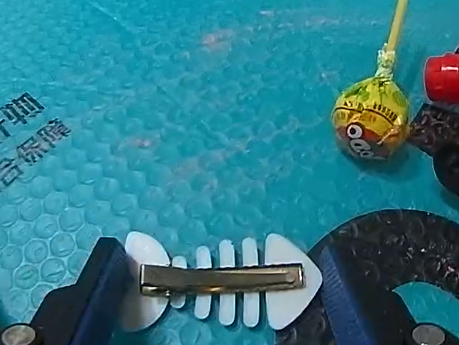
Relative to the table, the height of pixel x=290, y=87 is 0.00 metres.
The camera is 0.12 metres above the table.
